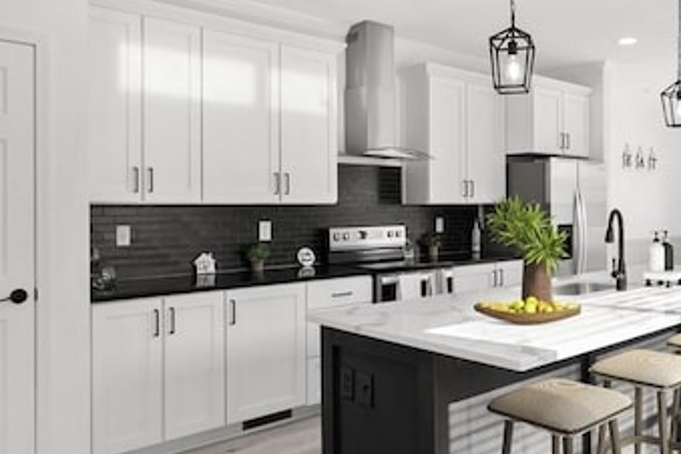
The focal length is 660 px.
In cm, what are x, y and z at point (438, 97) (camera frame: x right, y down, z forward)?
(82, -106, 532)

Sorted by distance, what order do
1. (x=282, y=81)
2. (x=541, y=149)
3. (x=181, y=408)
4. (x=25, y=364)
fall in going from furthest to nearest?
(x=541, y=149)
(x=282, y=81)
(x=181, y=408)
(x=25, y=364)

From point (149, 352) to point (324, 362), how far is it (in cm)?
138

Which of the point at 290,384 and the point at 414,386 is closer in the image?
the point at 414,386

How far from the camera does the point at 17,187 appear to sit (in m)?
3.08

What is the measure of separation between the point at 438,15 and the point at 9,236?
10.4 feet

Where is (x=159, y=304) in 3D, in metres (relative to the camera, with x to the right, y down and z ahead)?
(-0.93, 0.41, 3.60)

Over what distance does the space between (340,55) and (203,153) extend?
161 cm

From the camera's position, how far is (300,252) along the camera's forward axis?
16.0ft

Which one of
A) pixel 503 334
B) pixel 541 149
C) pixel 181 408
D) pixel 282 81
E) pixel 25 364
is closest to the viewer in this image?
pixel 503 334

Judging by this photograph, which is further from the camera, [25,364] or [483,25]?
[483,25]

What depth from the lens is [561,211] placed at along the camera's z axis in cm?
591

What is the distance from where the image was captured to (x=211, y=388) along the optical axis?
3779 millimetres

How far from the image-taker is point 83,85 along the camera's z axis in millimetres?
3262

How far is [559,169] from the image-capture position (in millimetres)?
5855

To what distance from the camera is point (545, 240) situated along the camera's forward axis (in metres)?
2.44

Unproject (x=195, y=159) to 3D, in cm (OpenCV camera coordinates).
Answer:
(-83, -40, 399)

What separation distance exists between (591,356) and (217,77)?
2.69 m

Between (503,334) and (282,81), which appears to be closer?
(503,334)

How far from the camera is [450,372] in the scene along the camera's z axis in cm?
214

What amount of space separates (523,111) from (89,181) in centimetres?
375

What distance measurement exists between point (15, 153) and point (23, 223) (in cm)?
31

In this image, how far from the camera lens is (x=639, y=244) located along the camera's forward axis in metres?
7.45
